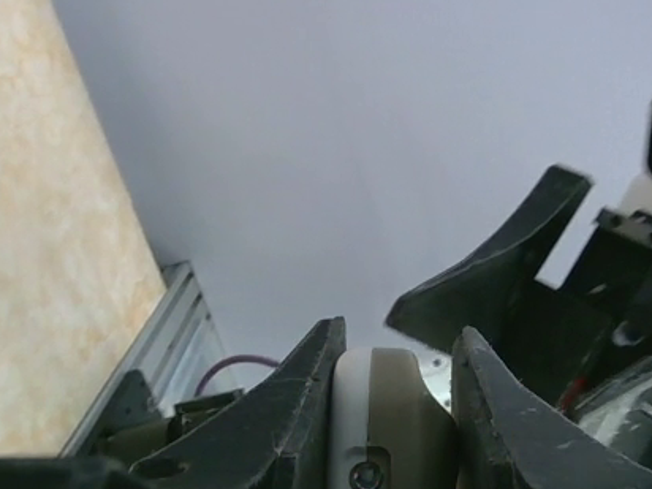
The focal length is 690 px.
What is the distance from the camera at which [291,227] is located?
80.4 centimetres

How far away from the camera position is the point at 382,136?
752 millimetres

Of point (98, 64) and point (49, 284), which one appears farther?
point (98, 64)

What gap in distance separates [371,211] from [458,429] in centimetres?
68.2

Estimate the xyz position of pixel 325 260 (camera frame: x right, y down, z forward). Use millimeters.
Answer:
(1, 19, 817)

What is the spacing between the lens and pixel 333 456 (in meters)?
0.104

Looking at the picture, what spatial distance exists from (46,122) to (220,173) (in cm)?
21.7

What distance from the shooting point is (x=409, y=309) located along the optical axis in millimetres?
254

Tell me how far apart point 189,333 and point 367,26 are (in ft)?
1.267

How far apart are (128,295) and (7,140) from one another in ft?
0.632

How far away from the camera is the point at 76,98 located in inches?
26.24

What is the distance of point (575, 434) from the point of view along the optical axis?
8.5 cm

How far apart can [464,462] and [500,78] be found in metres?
0.669

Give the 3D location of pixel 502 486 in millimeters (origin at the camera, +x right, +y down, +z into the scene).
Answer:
(18, 25, 69)

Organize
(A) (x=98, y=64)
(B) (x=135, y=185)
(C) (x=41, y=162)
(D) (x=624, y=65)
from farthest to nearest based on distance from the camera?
1. (B) (x=135, y=185)
2. (A) (x=98, y=64)
3. (D) (x=624, y=65)
4. (C) (x=41, y=162)

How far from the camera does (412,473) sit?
4.05 inches

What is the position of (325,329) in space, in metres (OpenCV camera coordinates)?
(0.000, 0.017, 0.139)

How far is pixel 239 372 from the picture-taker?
886 millimetres

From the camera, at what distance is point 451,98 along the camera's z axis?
729 millimetres

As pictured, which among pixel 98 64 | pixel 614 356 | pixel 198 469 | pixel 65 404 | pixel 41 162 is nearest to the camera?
pixel 198 469

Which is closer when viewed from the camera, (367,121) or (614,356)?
(614,356)

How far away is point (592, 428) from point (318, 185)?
60.6 cm

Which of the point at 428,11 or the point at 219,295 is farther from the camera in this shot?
the point at 219,295
